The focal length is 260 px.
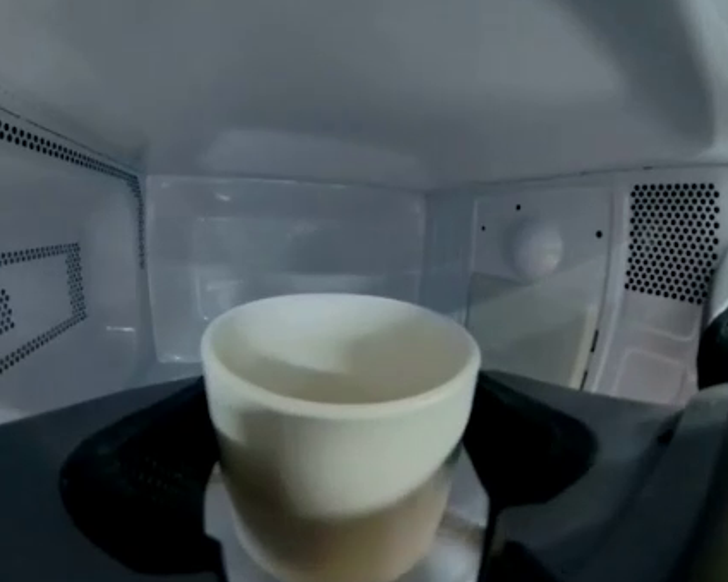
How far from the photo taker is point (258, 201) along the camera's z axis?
0.214m

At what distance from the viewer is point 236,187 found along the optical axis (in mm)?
203

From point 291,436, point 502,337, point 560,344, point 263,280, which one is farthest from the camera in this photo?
point 263,280

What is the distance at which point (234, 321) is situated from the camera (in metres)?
0.091

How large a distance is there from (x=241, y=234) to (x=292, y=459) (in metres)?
0.206

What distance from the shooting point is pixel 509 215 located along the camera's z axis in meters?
0.181

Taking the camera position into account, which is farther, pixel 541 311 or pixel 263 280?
pixel 263 280

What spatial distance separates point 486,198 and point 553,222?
6.3cm

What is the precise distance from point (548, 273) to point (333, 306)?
0.146 metres

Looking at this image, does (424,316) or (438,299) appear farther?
(438,299)

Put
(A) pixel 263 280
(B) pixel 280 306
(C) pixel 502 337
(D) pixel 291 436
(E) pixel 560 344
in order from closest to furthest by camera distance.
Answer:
(D) pixel 291 436 < (B) pixel 280 306 < (E) pixel 560 344 < (C) pixel 502 337 < (A) pixel 263 280

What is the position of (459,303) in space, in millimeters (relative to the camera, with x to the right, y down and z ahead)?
(90, 13, 244)

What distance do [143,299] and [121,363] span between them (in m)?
0.060

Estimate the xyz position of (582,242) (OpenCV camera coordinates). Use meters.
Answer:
(0.135, -0.024, 0.134)

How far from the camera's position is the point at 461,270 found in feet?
0.775

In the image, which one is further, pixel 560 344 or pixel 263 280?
pixel 263 280

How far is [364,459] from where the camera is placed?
60 mm

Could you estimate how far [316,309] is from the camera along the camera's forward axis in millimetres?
110

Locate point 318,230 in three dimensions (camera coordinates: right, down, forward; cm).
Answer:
(-4.4, -5.8, 24.2)

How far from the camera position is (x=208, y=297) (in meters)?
0.226

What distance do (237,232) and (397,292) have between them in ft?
0.594

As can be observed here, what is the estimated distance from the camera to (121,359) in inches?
6.59
